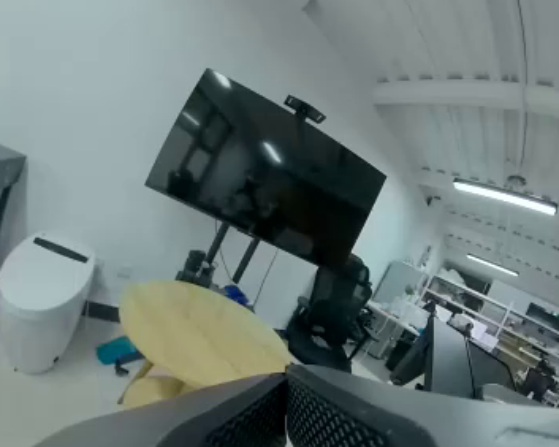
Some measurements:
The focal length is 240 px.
What distance separates the surface at (341,211) from the camera (meters)? No need to be exact. Just the number.
=> 1.3
How far back from the lens is the surface at (57,230) (meters)? No need to be exact. Just the number.
=> 1.0
Please determine whether the surface at (292,146) is closer to the camera than the surface at (391,54).
=> Yes.
how far apart the surface at (341,211) and the surface at (471,194)
I need it in meters. No need to be exact. Just the number.
=> 3.0
